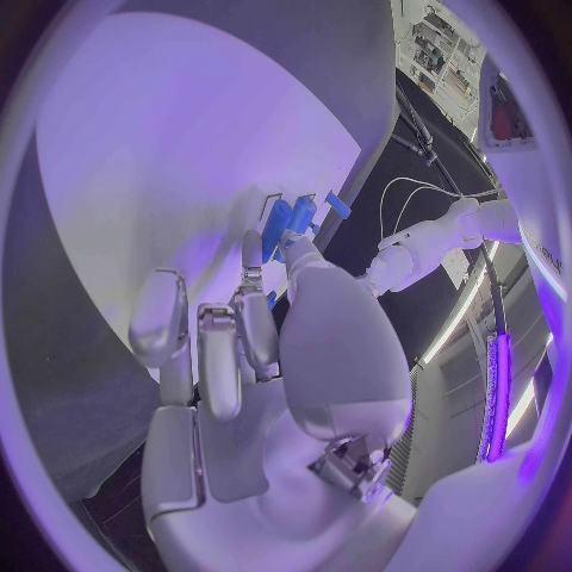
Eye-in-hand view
Question: Roughly how far is point [185, 219] from point [150, 199] in the actual scene?
Answer: About 2.3 centimeters.

Question: Depth-wise, which is further back, point [391, 163] or point [259, 153]?
Answer: Point [391, 163].

Question: Point [150, 199] closer than point [417, 243]? Return a boolean.
Answer: True

Question: What is the distance between the camera and point [185, 219]?
Answer: About 7.5 centimeters.

Question: Is point [219, 238] more than 7 centimeters from where the picture was taken? Return a boolean.
Answer: True

Question: Distance of point [235, 259] from the lens?
Answer: About 14.4 centimeters.

